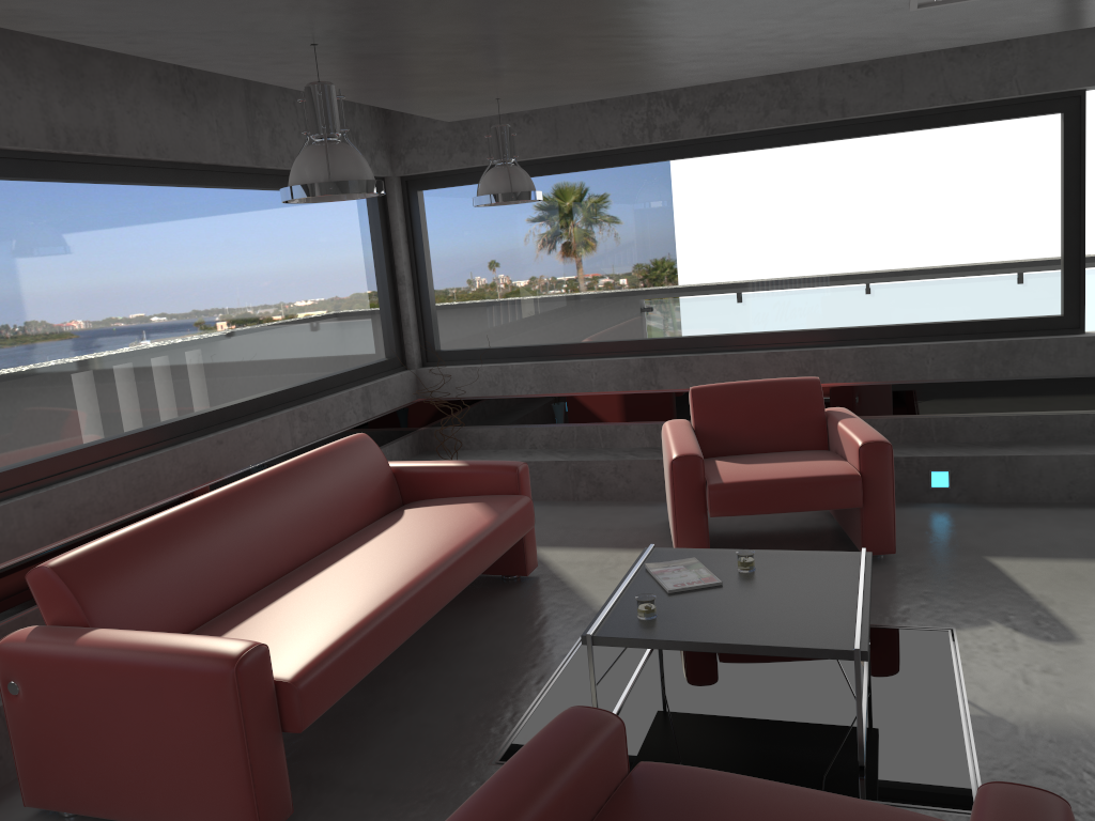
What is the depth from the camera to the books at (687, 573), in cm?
395.5
